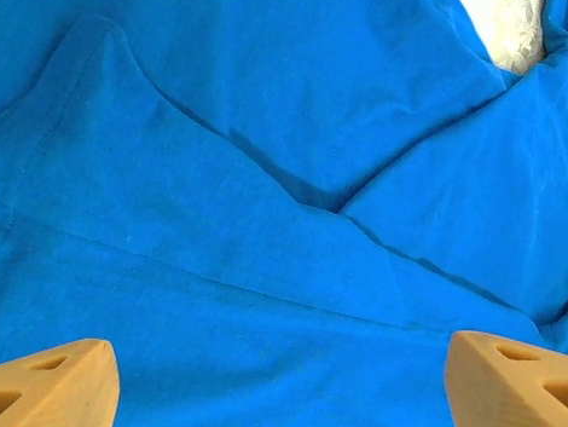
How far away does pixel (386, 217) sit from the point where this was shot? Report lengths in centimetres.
27.2

